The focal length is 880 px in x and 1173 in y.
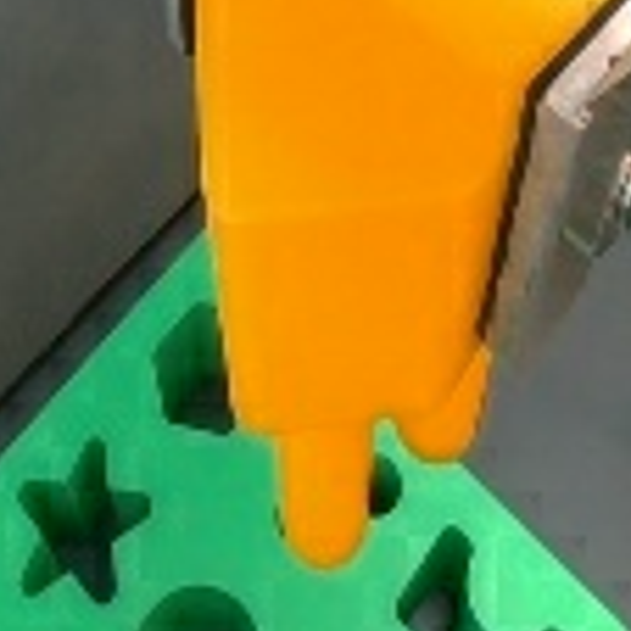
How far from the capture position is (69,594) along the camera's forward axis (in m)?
0.342

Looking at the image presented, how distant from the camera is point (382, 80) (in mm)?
116

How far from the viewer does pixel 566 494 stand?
0.412 metres

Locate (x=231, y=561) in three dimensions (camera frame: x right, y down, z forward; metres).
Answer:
(-0.033, 0.073, 0.348)

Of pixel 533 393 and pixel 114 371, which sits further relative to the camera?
pixel 533 393

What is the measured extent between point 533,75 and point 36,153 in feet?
1.166

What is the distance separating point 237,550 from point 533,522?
14.3 centimetres

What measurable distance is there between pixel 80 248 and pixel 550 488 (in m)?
0.249

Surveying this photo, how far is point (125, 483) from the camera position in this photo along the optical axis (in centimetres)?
36.2

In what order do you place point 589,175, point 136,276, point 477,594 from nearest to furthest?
point 589,175, point 477,594, point 136,276

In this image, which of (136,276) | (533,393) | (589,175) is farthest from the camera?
(136,276)

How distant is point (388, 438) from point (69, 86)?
0.205 m

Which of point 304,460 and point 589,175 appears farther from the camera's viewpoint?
point 304,460

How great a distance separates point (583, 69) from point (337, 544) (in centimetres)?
9.0

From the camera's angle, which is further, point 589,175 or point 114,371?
point 114,371

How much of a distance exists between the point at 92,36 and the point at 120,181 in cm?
5.7

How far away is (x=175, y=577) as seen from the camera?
34.5 cm

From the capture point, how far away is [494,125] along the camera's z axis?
11.2 centimetres

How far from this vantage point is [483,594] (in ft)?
1.122

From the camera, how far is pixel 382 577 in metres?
0.345

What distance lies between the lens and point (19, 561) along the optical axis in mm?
347

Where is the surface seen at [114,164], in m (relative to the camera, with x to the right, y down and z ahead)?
(-0.104, -0.059, 0.453)

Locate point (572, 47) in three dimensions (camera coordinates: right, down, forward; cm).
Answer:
(3.3, -2.6, 11.3)
